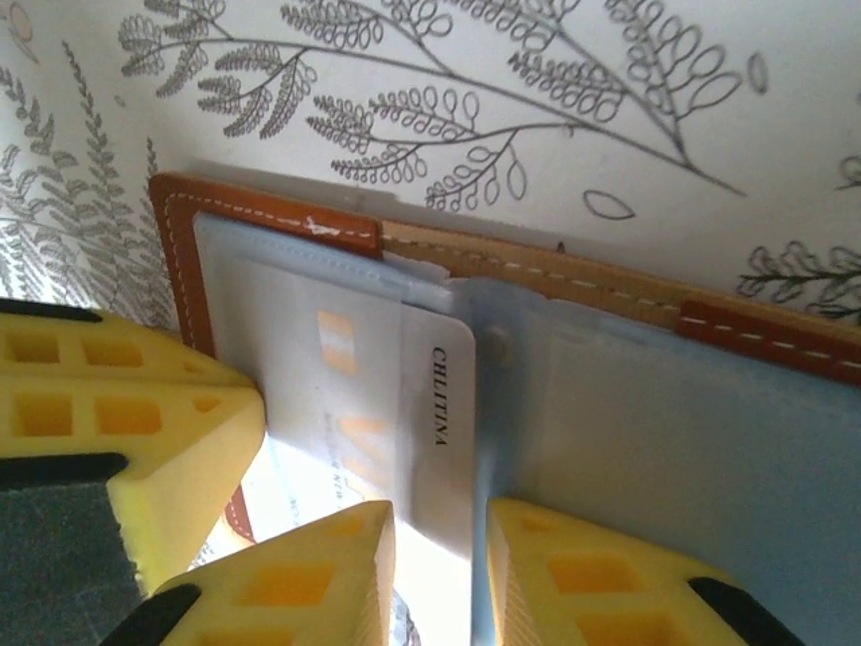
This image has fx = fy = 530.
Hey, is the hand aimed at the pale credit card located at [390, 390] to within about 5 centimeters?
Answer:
yes
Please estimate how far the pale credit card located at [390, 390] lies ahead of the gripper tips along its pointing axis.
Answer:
0.7 centimeters more.
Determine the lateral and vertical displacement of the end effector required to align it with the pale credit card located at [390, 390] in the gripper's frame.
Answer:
Move the gripper 0.9 centimeters to the left and 2.3 centimeters up.
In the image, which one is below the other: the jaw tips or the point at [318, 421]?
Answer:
In the image, the jaw tips are below the point at [318, 421].
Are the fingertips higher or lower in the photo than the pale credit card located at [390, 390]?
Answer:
The fingertips are lower in the photo.
